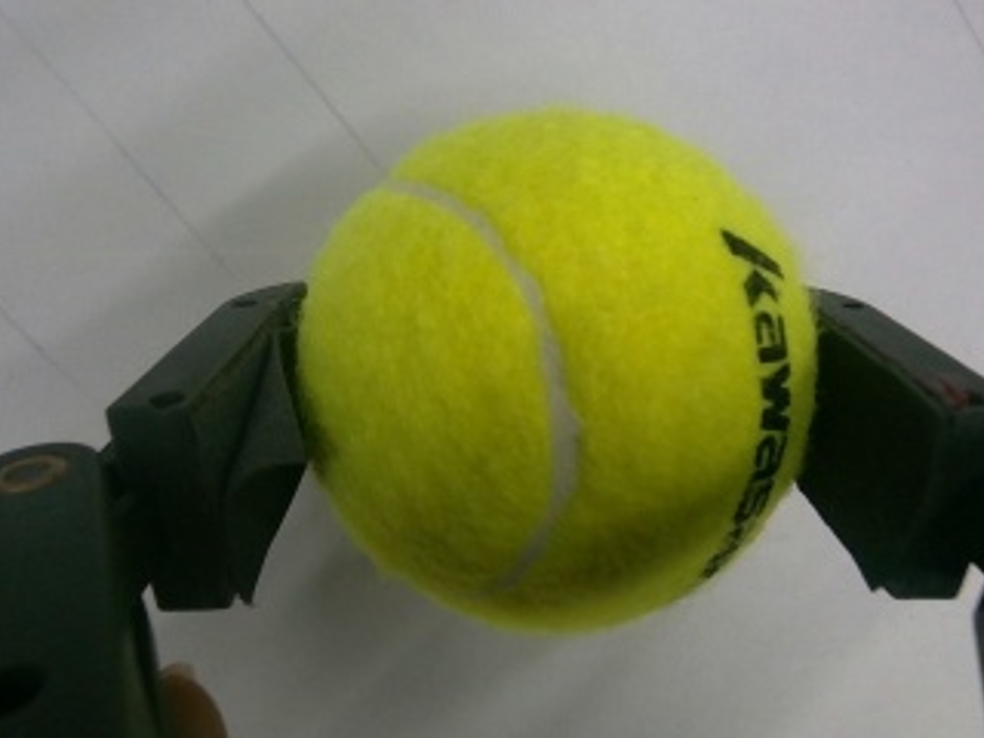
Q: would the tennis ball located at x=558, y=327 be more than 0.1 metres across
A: nope
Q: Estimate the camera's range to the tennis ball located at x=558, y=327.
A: 0.058 metres
